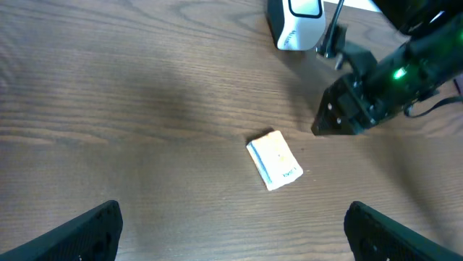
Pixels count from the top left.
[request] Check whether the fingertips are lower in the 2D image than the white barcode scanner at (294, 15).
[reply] Yes.
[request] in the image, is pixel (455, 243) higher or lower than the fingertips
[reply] Pixel (455, 243) is lower in the image.
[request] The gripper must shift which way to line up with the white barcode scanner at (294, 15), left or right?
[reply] The white barcode scanner at (294, 15)? right.
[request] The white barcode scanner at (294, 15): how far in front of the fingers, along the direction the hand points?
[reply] It's 37.7 centimeters.
